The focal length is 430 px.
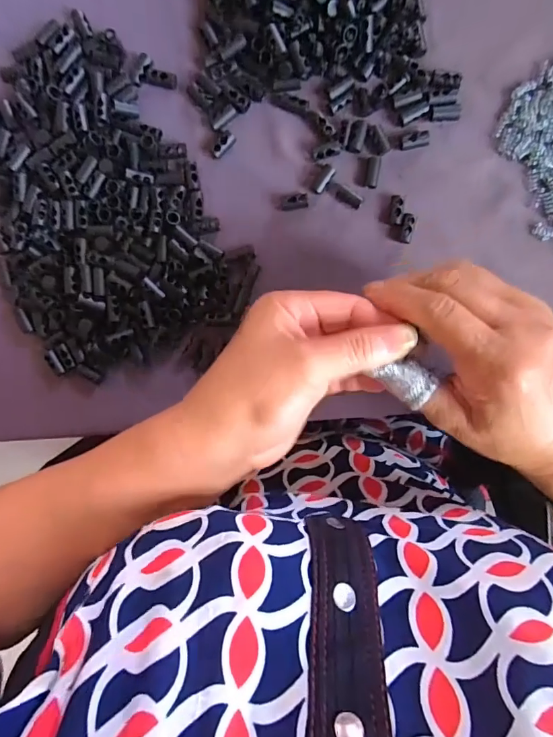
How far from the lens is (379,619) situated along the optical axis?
0.176m

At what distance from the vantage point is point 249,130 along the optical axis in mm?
285

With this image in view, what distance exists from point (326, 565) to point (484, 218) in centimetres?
24.2

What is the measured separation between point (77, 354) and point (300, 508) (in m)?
0.187

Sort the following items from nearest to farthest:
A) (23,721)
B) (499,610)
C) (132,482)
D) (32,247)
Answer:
(23,721) < (499,610) < (132,482) < (32,247)

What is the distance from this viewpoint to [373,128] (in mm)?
277

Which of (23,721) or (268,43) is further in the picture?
(268,43)

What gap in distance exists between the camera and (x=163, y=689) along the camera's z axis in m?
0.144

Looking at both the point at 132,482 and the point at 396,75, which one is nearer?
the point at 132,482

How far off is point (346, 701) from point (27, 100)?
14.57 inches

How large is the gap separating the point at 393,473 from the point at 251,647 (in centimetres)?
16.2

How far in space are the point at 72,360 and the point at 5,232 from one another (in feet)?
0.330

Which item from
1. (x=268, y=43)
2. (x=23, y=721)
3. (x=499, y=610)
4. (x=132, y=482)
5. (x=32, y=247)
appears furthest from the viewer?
(x=32, y=247)

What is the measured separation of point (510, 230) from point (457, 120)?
79 millimetres

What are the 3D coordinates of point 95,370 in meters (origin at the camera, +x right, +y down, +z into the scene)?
(-0.127, 0.002, 0.302)

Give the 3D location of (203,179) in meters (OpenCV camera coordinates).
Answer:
(-0.049, -0.128, 0.291)

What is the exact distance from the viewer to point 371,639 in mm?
170

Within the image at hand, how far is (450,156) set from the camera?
0.282 m

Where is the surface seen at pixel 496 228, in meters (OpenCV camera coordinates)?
(0.147, -0.094, 0.287)

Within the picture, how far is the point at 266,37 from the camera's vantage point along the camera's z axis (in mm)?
263

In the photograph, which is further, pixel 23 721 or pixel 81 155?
pixel 81 155

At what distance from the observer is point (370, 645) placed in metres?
0.168

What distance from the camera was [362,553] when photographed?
197mm
